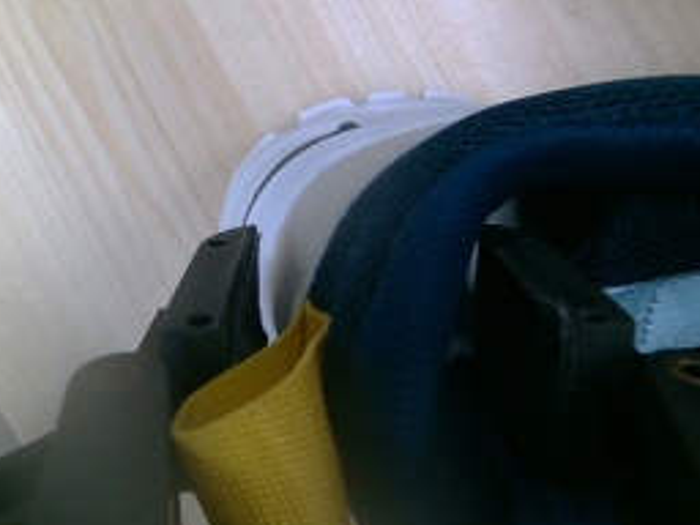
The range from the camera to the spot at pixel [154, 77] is 0.16 metres.
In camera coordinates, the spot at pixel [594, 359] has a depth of 0.07 metres.
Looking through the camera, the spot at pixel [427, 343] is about 0.08 metres away.
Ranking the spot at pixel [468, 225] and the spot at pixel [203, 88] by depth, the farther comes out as the spot at pixel [203, 88].
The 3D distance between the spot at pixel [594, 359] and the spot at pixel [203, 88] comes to 0.12 metres.
